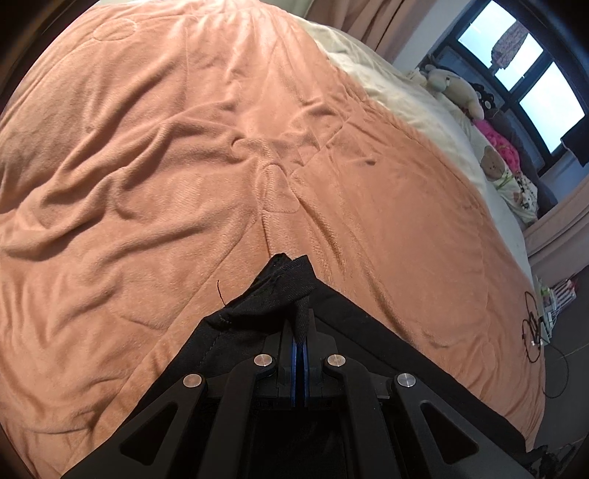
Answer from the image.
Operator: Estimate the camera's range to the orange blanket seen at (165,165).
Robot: 15.8 cm
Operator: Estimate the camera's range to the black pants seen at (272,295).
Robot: 11.5 cm
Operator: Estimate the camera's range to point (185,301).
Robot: 14.0 cm
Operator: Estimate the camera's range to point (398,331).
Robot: 18.3 cm
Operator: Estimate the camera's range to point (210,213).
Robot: 16.5 cm
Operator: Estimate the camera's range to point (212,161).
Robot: 18.1 cm
